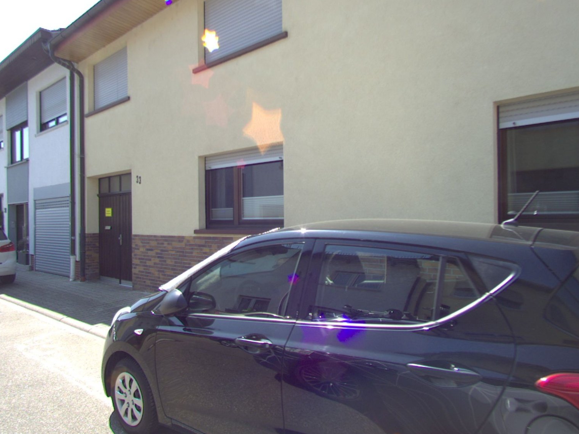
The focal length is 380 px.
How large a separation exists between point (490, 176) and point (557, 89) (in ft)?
2.98

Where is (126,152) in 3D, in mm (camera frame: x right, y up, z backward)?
(-3523, 1369, -8045)

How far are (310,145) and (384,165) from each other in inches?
43.0

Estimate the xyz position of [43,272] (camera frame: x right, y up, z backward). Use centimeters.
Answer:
(-728, -159, -1086)

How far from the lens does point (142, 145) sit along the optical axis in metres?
7.66

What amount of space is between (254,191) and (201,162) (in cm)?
321

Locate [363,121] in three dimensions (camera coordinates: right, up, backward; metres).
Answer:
(0.90, 1.14, -4.77)

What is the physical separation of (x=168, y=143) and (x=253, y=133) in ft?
7.35

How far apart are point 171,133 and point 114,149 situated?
6.95 feet

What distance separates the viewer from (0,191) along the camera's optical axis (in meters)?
13.3

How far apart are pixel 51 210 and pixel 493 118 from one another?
36.1 ft

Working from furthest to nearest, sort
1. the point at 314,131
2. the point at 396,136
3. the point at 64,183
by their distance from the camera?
the point at 64,183, the point at 314,131, the point at 396,136

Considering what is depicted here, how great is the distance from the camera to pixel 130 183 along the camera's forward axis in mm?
8402

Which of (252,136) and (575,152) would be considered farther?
(575,152)

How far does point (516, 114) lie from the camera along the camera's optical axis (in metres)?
4.01

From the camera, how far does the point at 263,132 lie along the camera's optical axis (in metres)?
5.73

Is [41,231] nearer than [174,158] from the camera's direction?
No

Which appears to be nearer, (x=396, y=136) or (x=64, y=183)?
(x=396, y=136)

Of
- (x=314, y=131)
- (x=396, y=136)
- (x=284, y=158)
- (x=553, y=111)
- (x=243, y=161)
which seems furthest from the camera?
(x=243, y=161)

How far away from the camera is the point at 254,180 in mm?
9784

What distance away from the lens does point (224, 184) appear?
22.6ft

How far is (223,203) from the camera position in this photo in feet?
23.0

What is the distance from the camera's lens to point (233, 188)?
6292 millimetres
